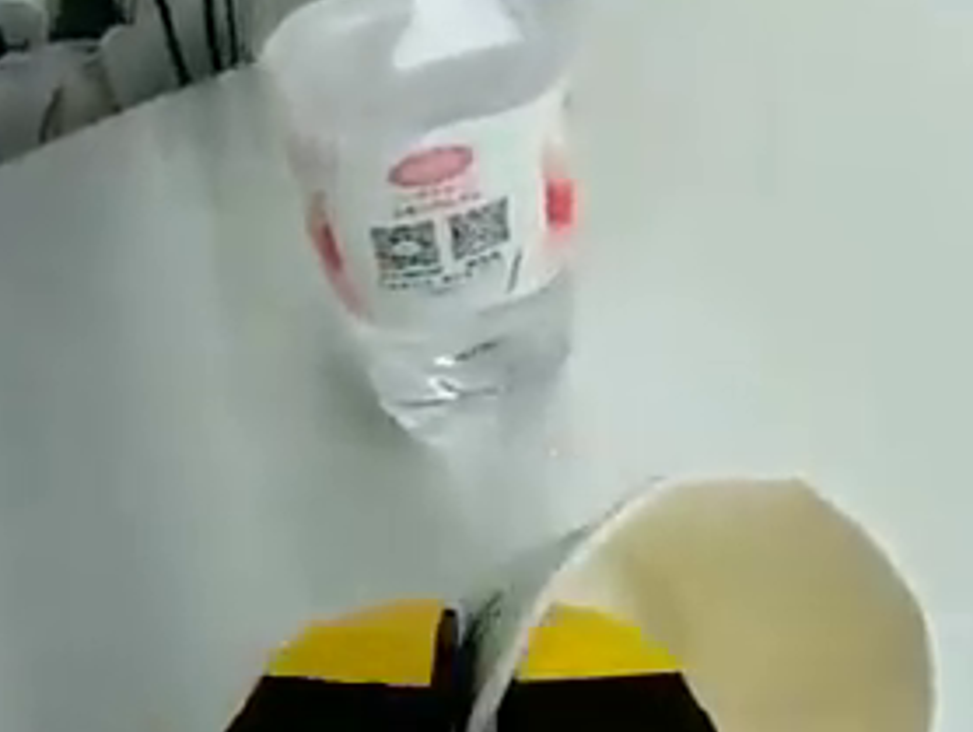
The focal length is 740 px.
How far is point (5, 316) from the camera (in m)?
0.249
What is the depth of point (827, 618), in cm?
10.6
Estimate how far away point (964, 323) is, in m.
0.199
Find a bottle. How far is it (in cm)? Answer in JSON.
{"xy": [411, 19], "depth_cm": 10.3}
